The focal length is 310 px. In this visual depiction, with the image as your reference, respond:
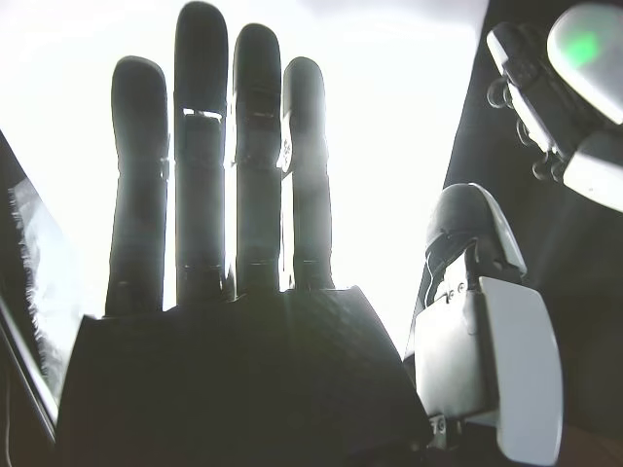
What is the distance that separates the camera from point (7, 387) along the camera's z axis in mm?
375

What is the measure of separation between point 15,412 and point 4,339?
10.0cm

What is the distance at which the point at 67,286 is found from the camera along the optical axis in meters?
0.406

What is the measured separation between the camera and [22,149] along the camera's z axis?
0.271 m

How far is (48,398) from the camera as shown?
1.304ft

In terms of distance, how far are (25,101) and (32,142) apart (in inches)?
1.43

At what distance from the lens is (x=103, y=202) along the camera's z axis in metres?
0.333

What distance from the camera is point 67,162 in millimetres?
296

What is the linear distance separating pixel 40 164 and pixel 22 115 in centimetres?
4.6

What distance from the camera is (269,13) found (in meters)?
0.296

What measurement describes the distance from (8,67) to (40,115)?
0.135 feet

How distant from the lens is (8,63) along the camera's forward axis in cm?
23.6

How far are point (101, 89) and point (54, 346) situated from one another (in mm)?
348

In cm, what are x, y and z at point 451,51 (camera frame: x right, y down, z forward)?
(17.4, -25.2, 37.9)

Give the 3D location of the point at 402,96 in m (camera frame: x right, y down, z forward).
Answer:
(0.114, -0.196, 0.389)

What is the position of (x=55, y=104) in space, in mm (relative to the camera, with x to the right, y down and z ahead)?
(-233, -133, 266)

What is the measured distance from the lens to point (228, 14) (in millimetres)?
287
